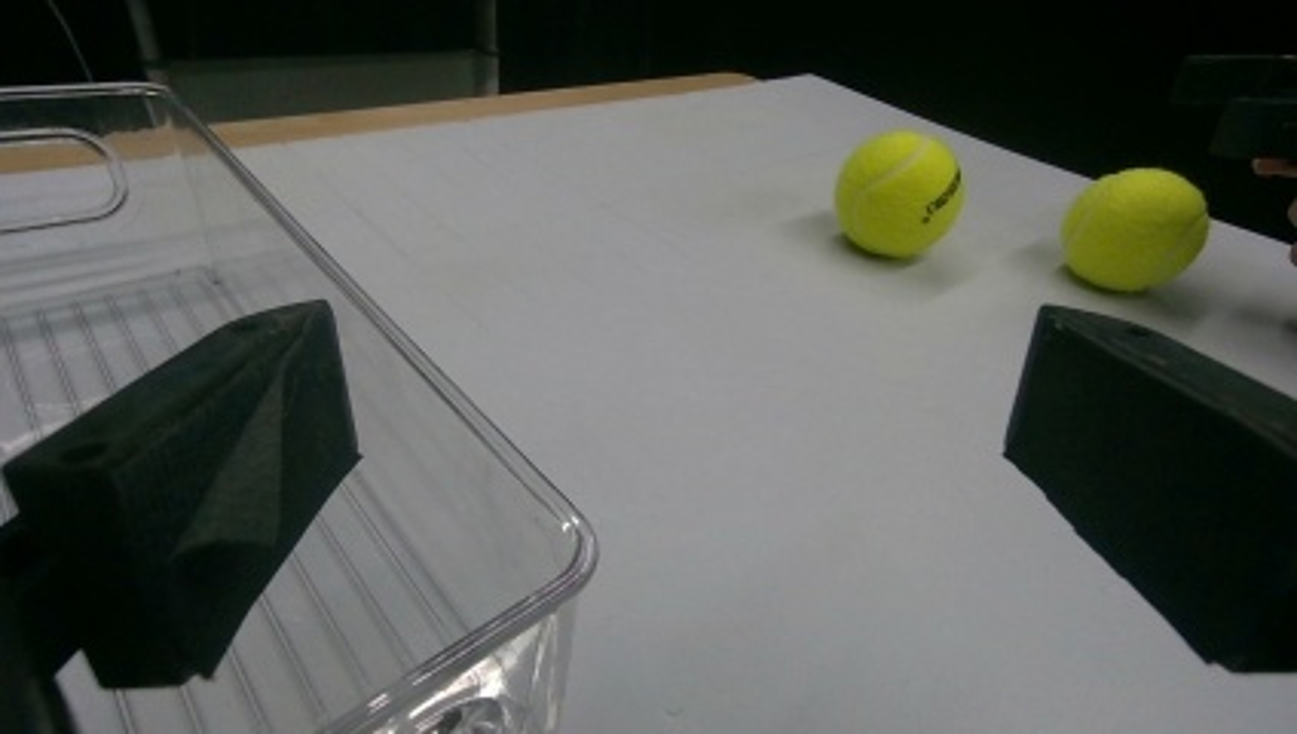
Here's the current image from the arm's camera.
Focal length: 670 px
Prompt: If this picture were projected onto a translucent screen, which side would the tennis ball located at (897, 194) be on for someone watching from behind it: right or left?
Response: left

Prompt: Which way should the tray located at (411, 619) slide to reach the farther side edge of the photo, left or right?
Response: right

